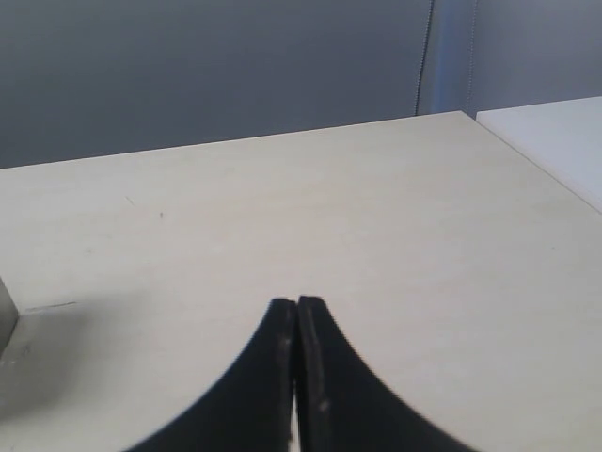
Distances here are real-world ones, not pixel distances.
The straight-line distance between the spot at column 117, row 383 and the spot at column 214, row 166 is 33 centimetres.
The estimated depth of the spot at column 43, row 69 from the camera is 81 centimetres.
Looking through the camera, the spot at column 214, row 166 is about 60 centimetres away.
